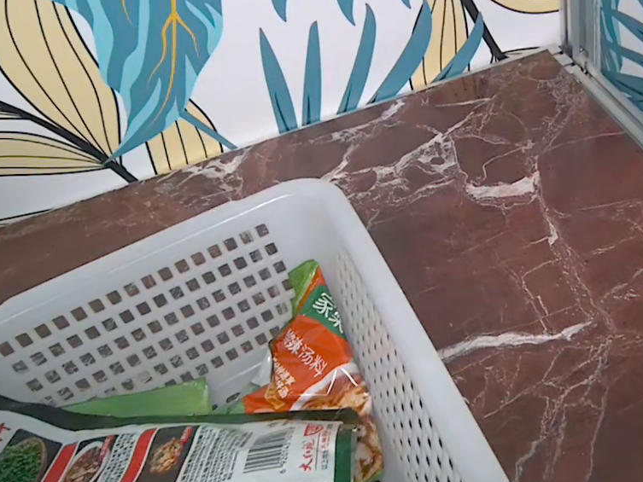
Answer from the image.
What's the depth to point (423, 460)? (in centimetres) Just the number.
28.3

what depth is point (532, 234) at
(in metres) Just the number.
0.434

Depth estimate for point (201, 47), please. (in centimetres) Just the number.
62.7

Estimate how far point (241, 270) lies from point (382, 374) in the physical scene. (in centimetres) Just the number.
12.4

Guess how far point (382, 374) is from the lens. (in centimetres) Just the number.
33.0

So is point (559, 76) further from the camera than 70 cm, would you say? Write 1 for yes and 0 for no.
0

